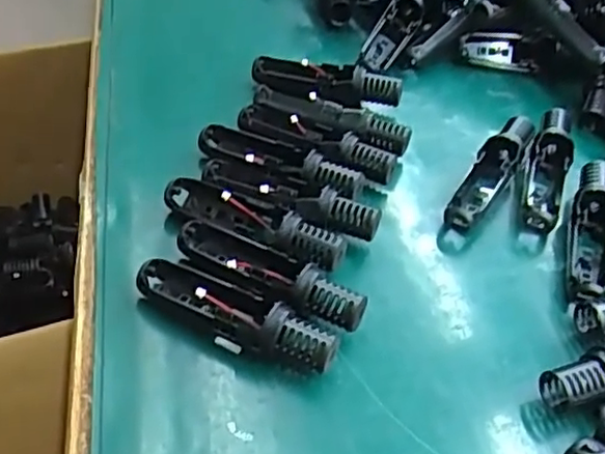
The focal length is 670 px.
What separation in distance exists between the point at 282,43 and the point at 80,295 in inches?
14.57

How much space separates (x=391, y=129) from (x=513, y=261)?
0.420 feet

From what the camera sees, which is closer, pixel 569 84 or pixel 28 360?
pixel 28 360

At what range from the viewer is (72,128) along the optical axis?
853 millimetres

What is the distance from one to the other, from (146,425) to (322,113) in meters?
0.270

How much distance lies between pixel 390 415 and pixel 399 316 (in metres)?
0.067

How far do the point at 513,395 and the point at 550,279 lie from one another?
10.4 cm

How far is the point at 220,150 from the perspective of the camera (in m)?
0.482

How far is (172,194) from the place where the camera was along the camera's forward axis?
444 mm

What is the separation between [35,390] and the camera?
571mm

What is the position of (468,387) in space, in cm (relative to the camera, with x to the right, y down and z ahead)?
(9.3, 9.0, 37.8)

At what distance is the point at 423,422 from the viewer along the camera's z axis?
0.362 meters

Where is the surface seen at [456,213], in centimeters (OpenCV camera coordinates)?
(10.4, -0.9, 45.6)

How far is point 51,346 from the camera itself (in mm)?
561

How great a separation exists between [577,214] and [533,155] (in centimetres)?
6.4

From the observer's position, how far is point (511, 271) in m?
0.450

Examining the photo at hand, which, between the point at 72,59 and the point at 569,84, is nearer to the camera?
the point at 569,84

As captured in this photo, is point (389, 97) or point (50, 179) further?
point (50, 179)

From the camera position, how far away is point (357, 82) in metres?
0.541

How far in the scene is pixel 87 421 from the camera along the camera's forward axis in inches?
13.67

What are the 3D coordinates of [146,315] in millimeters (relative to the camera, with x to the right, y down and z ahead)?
(-92, 53, 399)

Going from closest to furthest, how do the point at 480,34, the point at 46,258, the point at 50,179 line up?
the point at 480,34
the point at 46,258
the point at 50,179

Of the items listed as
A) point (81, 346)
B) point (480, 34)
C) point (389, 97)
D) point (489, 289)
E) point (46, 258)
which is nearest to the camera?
point (81, 346)
